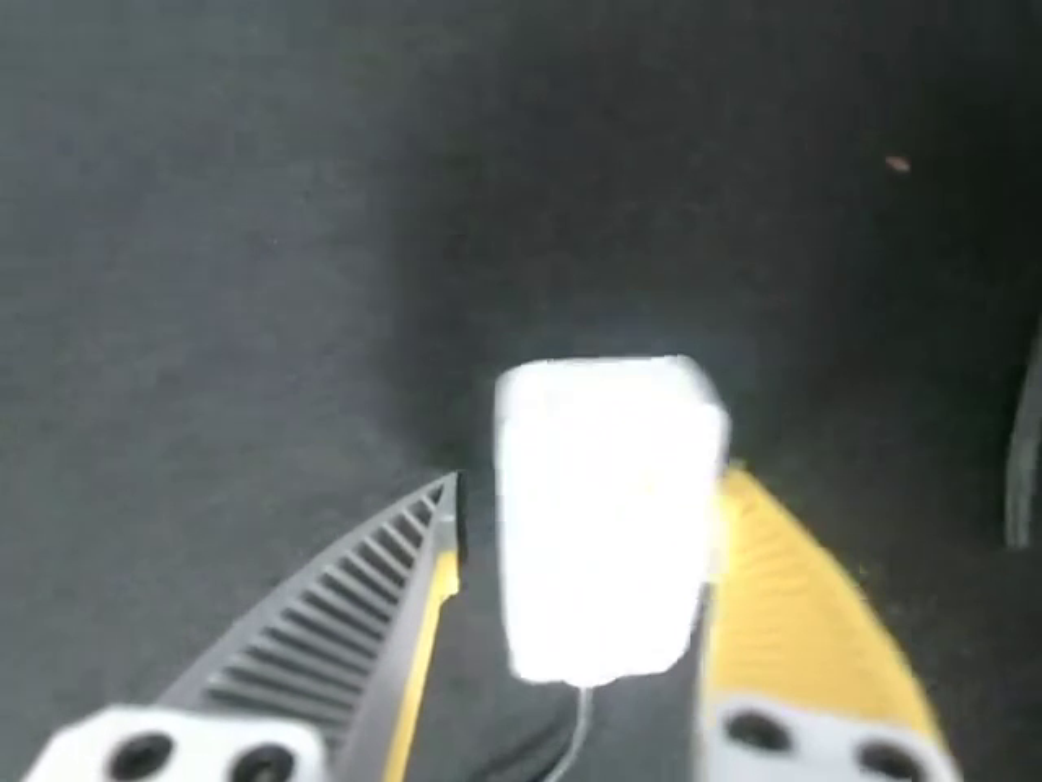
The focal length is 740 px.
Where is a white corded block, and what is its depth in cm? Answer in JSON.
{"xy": [609, 443], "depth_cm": 10.6}
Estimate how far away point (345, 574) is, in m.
0.101
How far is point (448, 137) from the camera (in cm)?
9.9
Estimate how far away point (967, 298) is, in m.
0.109
